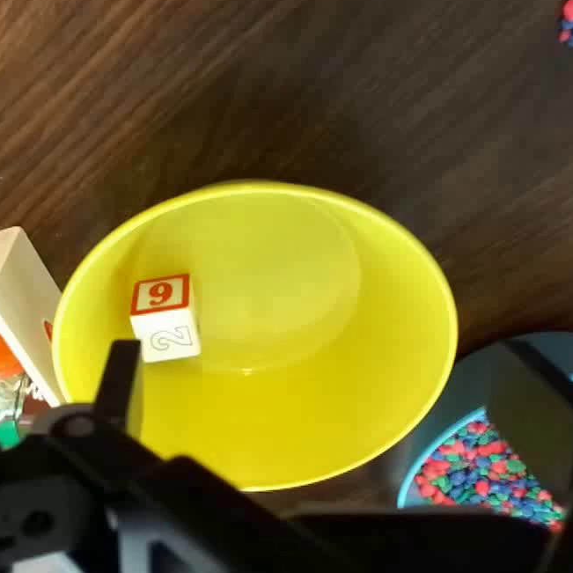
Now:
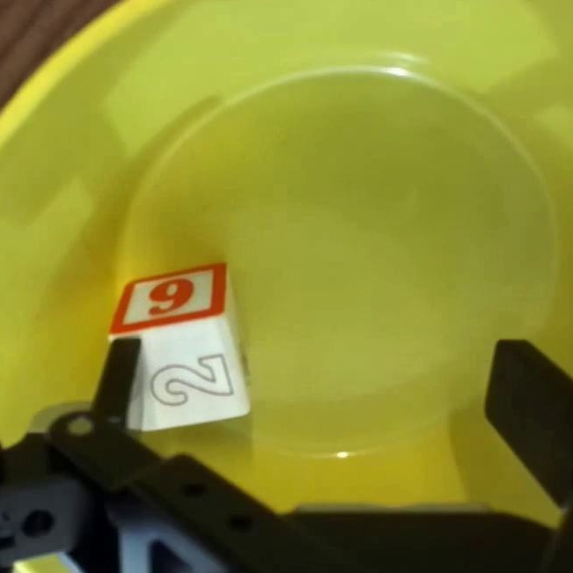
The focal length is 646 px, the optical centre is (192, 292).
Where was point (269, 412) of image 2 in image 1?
[211, 349]
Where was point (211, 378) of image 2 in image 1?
[181, 336]
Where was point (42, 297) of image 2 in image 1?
[98, 299]
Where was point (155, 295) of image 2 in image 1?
[152, 292]
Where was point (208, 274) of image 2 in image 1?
[180, 280]
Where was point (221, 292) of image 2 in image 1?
[187, 293]
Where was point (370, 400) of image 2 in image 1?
[267, 343]
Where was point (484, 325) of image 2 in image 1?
[326, 306]
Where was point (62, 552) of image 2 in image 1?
on the gripper
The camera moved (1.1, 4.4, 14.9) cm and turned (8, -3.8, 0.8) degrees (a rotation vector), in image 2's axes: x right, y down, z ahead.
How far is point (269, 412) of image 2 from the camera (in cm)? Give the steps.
Match in image 1: (211, 349)
Lens distortion: small
Corrected for the turn = (211, 349) rotated by (-8, 3.8, -0.8) degrees = (256, 442)
Disparity in y = 442 - 412 = 30 px
Pixels from centre = 442 - 292 = 150 px
Depth = (focal length * move down - pixels from centre * move ahead) / disparity = (646 * 4.4 - 150 * 14.9) / 30 = (2842.4 - 2235) / 30 = 607.4 / 30 = 20.2 cm
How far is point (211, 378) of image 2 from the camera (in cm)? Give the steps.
Match in image 1: (181, 336)
Lens distortion: small
Corrected for the turn = (181, 336) rotated by (-8, 3.8, -0.8) degrees = (225, 428)
Disparity in y = 428 - 378 = 50 px
Pixels from centre = 428 - 292 = 136 px
Depth = (focal length * move down - pixels from centre * move ahead) / disparity = (646 * 4.4 - 136 * 14.9) / 50 = (2842.4 - 2026.4) / 50 = 816 / 50 = 16.3 cm
